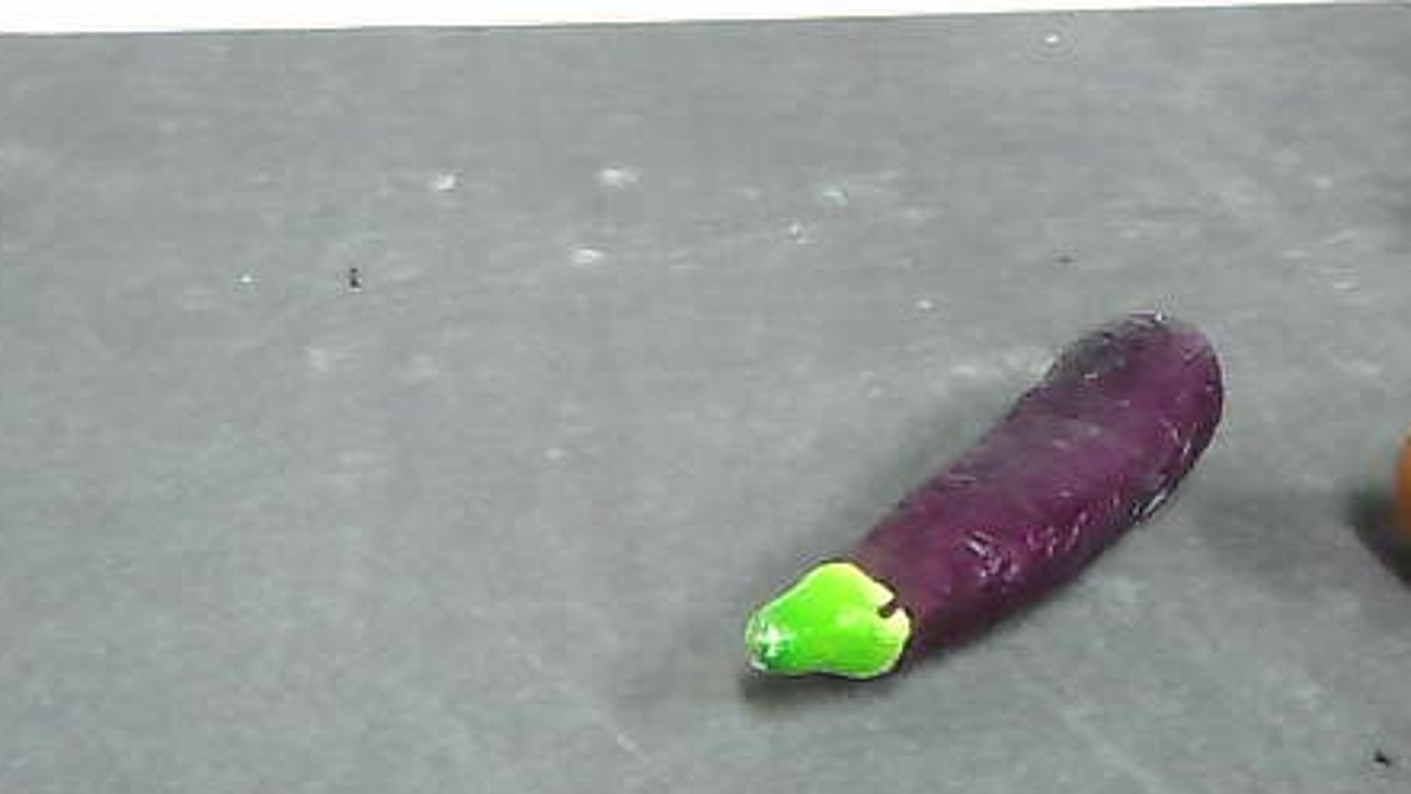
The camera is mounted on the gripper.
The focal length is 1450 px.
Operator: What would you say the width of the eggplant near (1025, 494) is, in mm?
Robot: 35
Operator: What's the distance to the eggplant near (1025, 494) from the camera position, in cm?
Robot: 31.5
